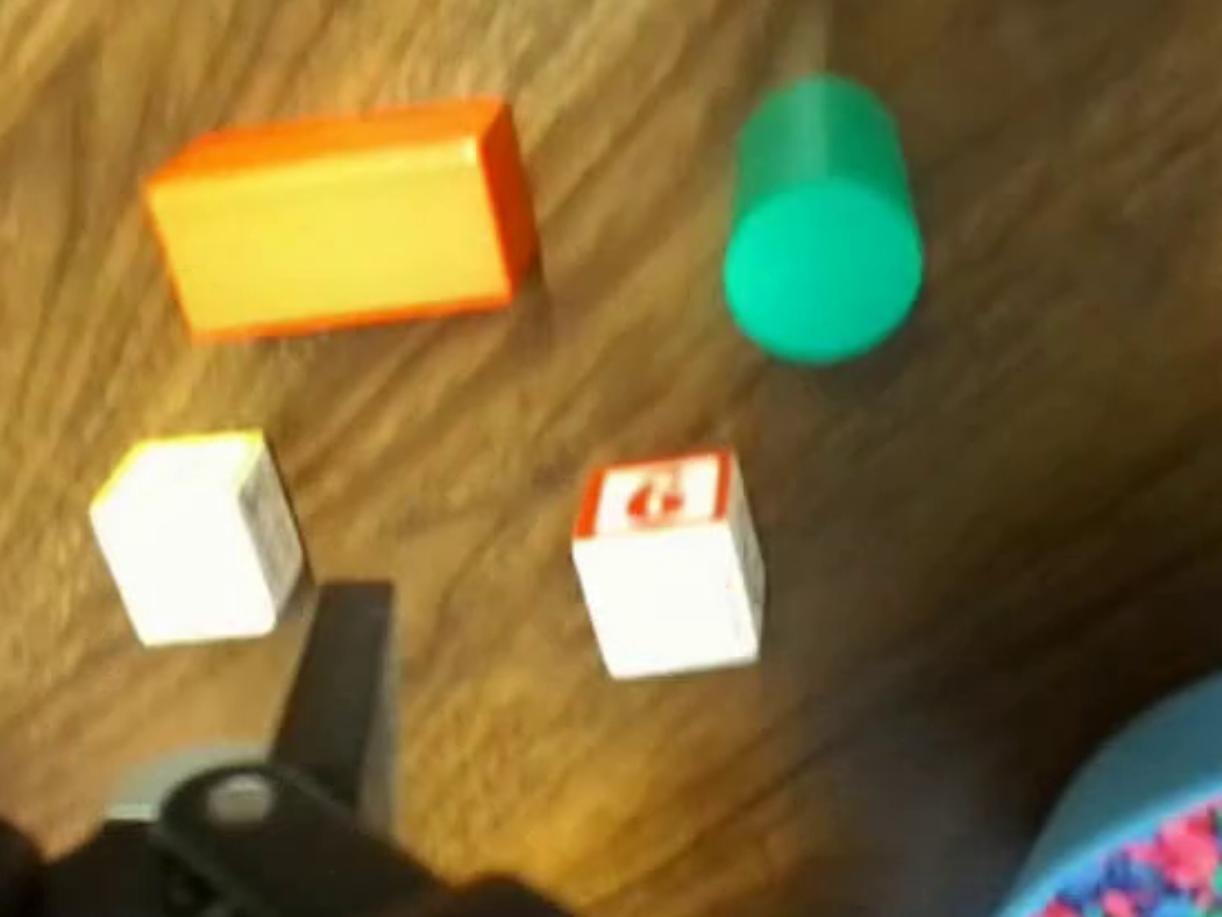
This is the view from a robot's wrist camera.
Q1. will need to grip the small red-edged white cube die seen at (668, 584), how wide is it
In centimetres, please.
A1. 3.4 cm.

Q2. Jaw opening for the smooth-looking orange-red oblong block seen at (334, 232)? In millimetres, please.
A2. 39 mm.

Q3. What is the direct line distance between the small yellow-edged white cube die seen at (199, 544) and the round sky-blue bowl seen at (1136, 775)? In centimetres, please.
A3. 18.1 cm.

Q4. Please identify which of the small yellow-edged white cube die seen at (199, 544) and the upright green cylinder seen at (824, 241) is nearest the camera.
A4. The upright green cylinder.

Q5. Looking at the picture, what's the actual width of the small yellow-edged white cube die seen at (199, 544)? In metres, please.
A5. 0.038 m.

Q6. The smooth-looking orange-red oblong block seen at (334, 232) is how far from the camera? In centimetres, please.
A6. 27.8 cm.

